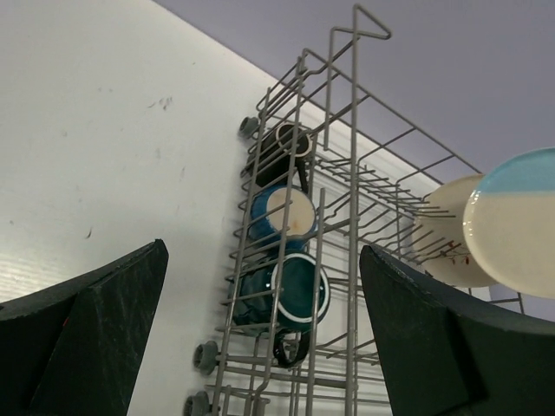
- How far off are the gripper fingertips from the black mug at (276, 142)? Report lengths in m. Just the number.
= 0.277
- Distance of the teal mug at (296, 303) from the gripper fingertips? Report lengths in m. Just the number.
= 0.199
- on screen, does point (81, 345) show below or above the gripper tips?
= below
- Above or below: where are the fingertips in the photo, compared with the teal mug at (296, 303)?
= above
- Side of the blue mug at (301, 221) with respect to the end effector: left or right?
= right
